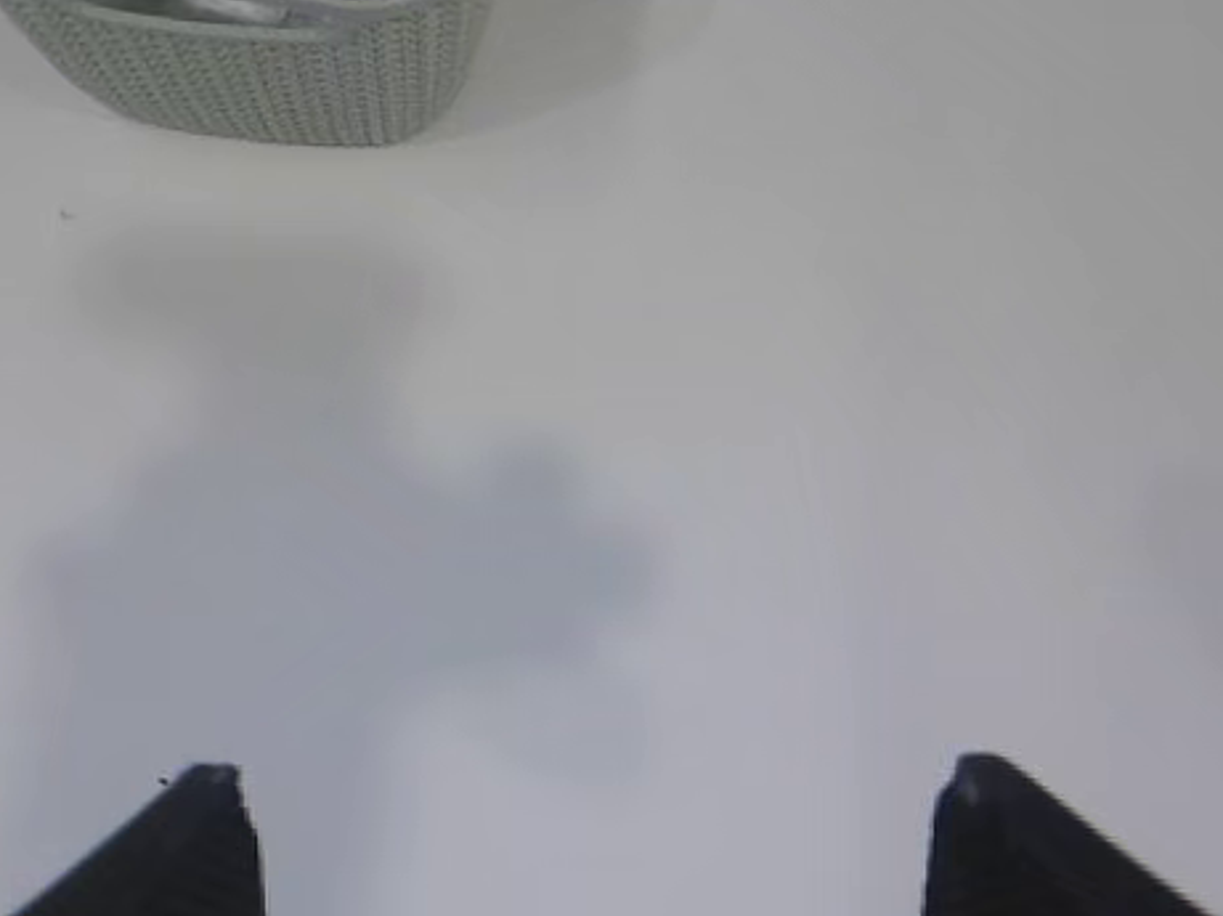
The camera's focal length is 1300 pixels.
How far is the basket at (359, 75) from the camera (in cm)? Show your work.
Actual size ≈ 12.7 cm
Edge pixels: (33, 41), (476, 41)
Size in pixels = 476 − 33 = 443 px
Depth = focal length × actual size / size in pixels = 1300 × 12.7 / 443 = 37.3 cm
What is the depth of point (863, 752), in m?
0.388
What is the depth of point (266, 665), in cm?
38.3
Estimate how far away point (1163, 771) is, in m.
0.393
